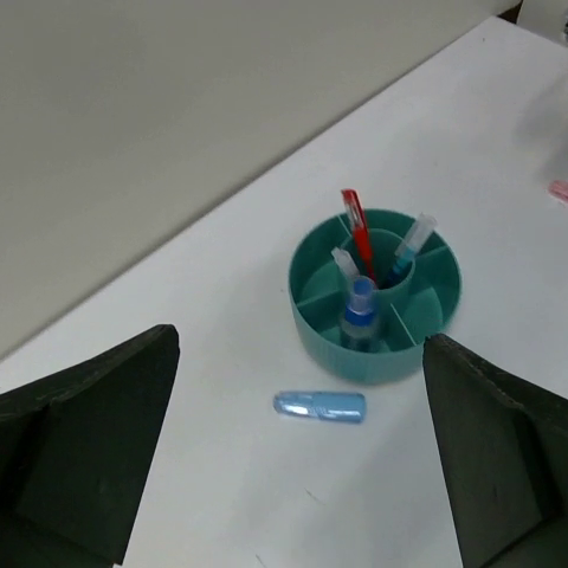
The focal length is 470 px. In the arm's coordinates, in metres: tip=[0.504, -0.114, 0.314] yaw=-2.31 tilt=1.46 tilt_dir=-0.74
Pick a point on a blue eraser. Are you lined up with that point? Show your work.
Blue eraser: pixel (334, 407)
Where the gripper would land if lowered vertically: (327, 498)
Error right in the picture ≈ 0.007 m
Error up in the picture ≈ 0.074 m
Picture right, in the arm's axes = (cos(yaw), sin(yaw)) = (cos(-2.31), sin(-2.31)) = (-0.674, -0.739)
Picture up, in the arm's axes = (-sin(yaw), cos(yaw)) = (0.739, -0.674)
Move = error right * picture right + error up * picture up = 0.007 * (-0.674, -0.739) + 0.074 * (0.739, -0.674) = (0.050, -0.055) m
New position = tip + move = (0.504, -0.114) + (0.050, -0.055) = (0.554, -0.169) m
Distance to move = sqrt(0.050^2 + (-0.055)^2) = 0.074 m
Lined up (within 0.02 m)? 0.074 >= 0.02, so no
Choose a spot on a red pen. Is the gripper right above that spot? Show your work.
Red pen: pixel (357, 221)
Where the gripper would land if lowered vertically: (327, 498)
Error right in the picture ≈ 0.031 m
Error up in the picture ≈ 0.186 m
Picture right, in the arm's axes = (cos(yaw), sin(yaw)) = (cos(-2.31), sin(-2.31)) = (-0.674, -0.739)
Picture up, in the arm's axes = (-sin(yaw), cos(yaw)) = (0.739, -0.674)
Move = error right * picture right + error up * picture up = 0.031 * (-0.674, -0.739) + 0.186 * (0.739, -0.674) = (0.117, -0.148) m
New position = tip + move = (0.504, -0.114) + (0.117, -0.148) = (0.621, -0.262) m
Distance to move = sqrt(0.117^2 + (-0.148)^2) = 0.189 m
Lined up (within 0.02 m)? 0.189 >= 0.02, so no
